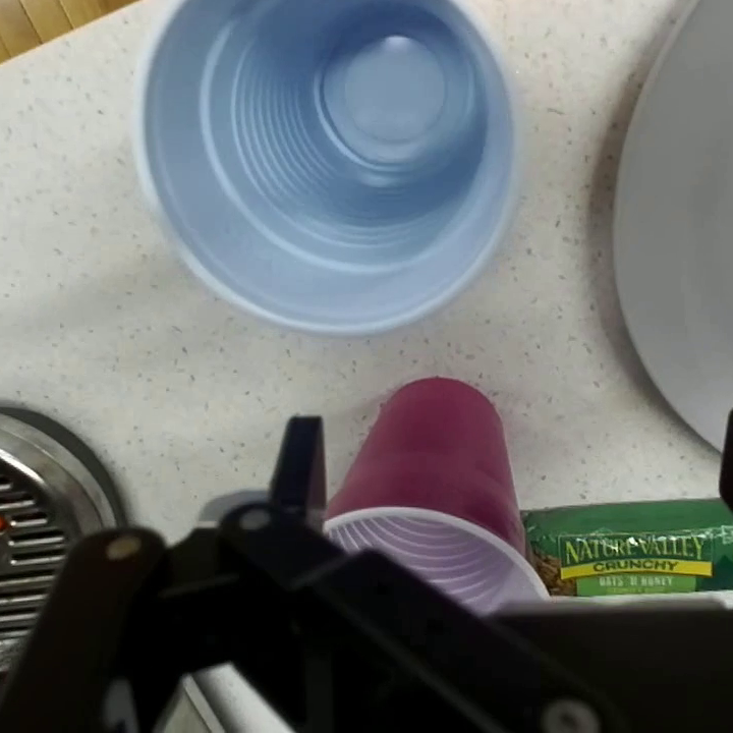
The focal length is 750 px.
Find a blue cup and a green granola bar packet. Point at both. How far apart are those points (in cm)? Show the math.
Blue cup: at (325, 133), depth ≈ 26.5 cm
Green granola bar packet: at (642, 546), depth ≈ 33.8 cm
Gap in the image plane ≈ 21.4 cm
Depth gap = 33.8 - 26.5 = 7.3 cm
Distance = √(gap in the image plane² + depth gap²) = √(21.4² + 7.3²) = 22.6 cm
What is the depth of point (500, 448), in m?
0.286
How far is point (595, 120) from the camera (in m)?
0.276
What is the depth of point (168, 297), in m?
0.333
